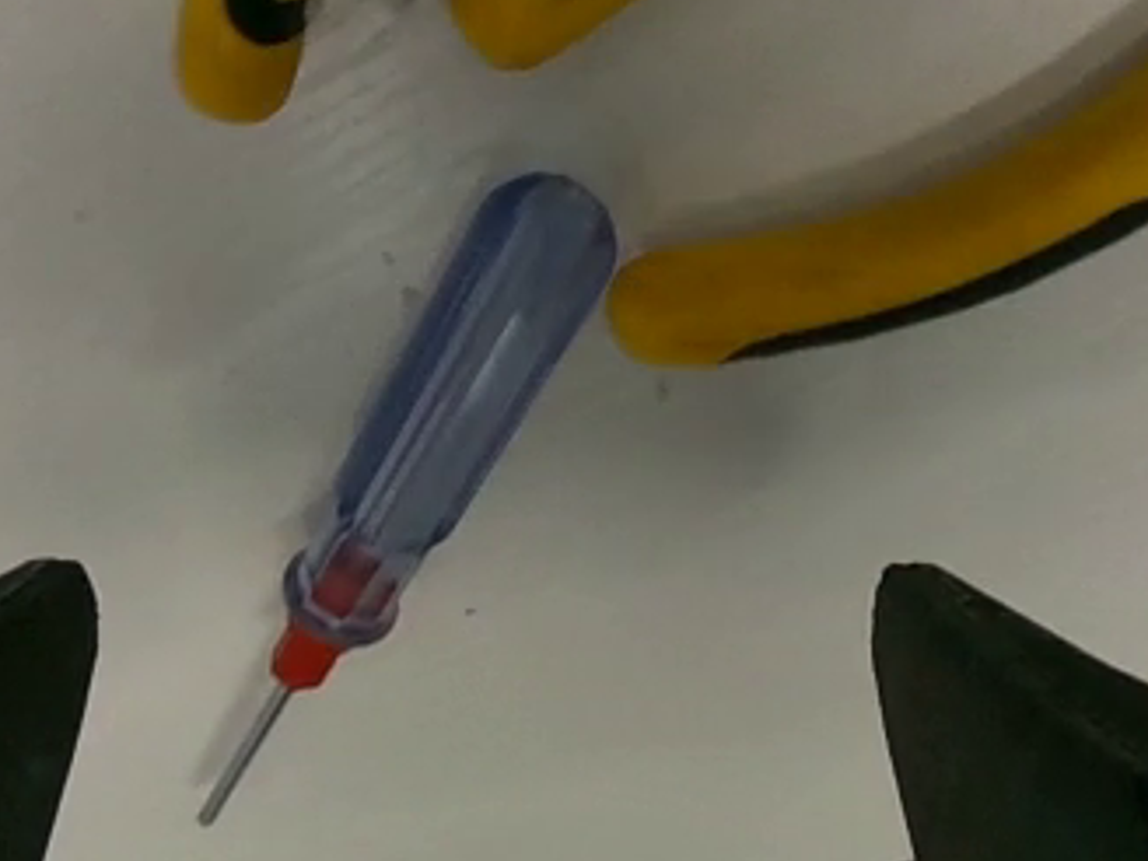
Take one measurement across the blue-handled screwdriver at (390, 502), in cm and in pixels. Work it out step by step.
True size ≈ 1.5 cm
Edges: (338, 472), (447, 535)
Size in pixels = √((447 - 338)² + (535 - 472)²) = 126 px
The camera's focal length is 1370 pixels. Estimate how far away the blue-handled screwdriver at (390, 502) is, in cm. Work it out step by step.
Distance = focal length × true size / size in pixels = 1370 × 1.5 / 126 = 16.3 cm
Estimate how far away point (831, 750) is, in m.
0.205
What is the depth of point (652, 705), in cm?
20.0
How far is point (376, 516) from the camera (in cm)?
16.6
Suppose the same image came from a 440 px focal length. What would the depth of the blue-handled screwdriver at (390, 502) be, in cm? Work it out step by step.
Distance = focal length × true size / size in pixels = 440 × 1.5 / 126 = 5.2 cm
